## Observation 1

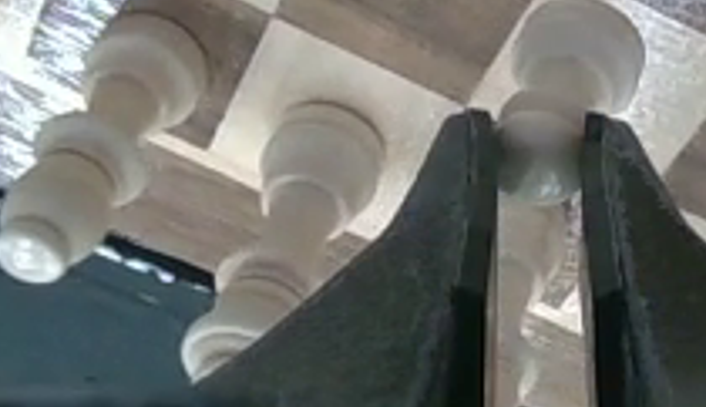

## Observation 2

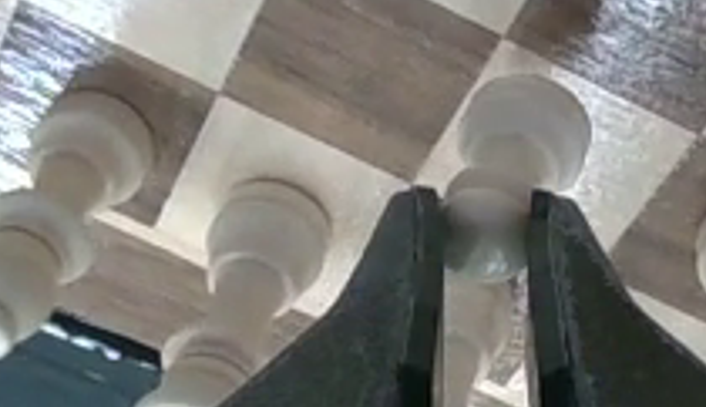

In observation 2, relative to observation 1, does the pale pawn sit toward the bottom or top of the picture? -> bottom
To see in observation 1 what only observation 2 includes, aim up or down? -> up
